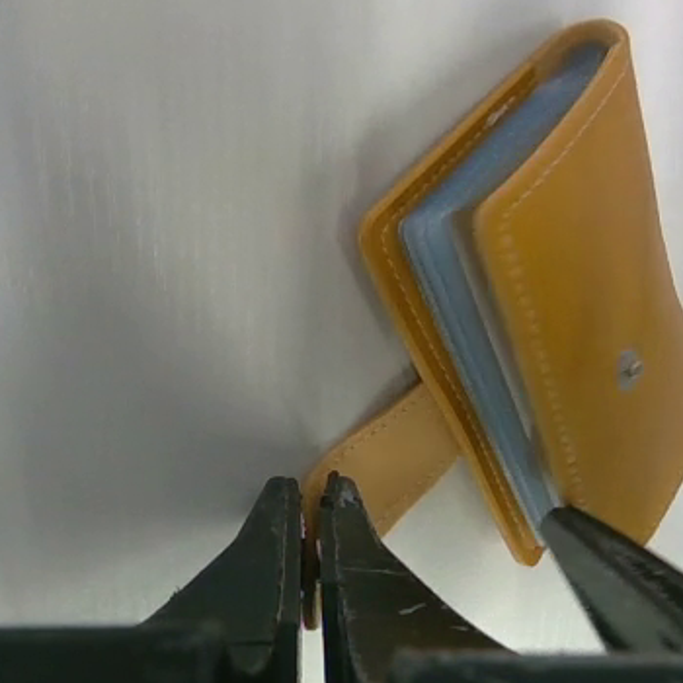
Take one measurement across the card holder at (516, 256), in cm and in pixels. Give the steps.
True span ≈ 10.4 cm
Edge pixels: (493, 512), (600, 22)
Span in pixels = √((600 − 493)² + (512 − 22)²) = 502 px
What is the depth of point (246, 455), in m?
0.145
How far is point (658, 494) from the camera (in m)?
0.189
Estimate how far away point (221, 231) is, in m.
0.129
